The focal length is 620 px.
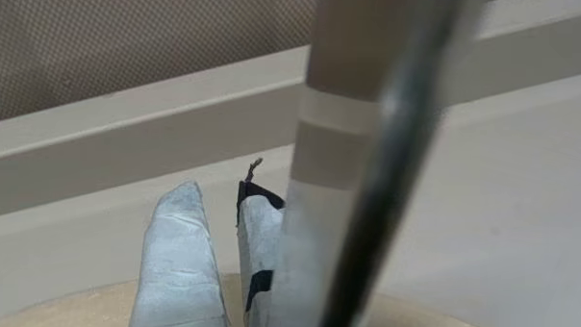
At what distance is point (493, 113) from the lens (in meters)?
0.223

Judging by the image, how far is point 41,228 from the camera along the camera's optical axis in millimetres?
191

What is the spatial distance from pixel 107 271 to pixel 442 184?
10.8 cm

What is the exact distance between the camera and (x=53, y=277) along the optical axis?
7.15 inches

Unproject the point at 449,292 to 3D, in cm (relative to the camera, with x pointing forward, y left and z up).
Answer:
(18.6, -4.5, -3.8)

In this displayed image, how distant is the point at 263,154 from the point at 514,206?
0.078 m

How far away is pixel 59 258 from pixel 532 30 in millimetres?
161

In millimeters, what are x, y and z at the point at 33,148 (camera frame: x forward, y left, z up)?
(176, 76, 5)

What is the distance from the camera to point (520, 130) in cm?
21.9

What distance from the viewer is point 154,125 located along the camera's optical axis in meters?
0.184

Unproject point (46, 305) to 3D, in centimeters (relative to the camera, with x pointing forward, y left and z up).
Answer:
(16.9, 7.1, -4.1)

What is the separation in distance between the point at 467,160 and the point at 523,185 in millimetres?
18

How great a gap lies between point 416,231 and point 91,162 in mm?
102

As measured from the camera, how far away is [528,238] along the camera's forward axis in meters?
0.197

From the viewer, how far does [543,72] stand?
22.5 cm

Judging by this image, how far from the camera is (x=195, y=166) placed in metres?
0.204

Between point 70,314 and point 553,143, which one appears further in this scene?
point 553,143

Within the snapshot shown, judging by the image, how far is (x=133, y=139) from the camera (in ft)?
0.610

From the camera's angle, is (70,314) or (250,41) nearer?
(70,314)

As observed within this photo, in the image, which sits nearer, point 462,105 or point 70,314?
point 70,314

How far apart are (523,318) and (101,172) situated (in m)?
0.131
